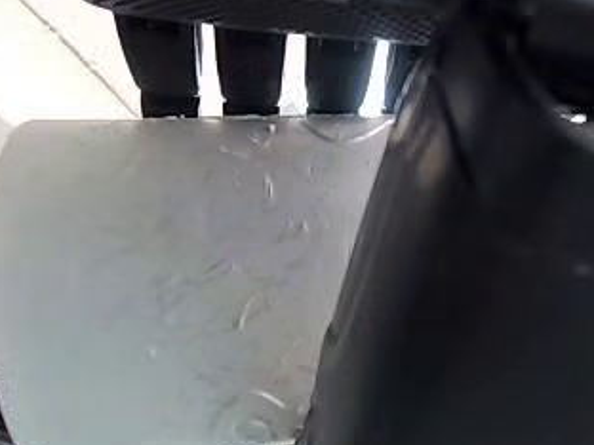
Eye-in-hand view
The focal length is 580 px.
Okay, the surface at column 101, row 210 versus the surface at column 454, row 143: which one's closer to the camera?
the surface at column 454, row 143
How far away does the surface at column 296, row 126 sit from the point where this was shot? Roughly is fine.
around 105 mm
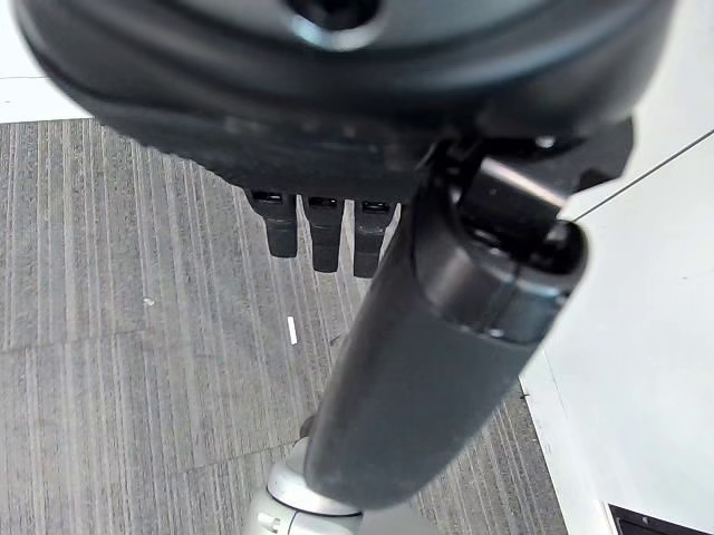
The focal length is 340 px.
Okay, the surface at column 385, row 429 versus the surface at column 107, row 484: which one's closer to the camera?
the surface at column 385, row 429
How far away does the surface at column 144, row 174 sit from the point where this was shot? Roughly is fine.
around 674 mm
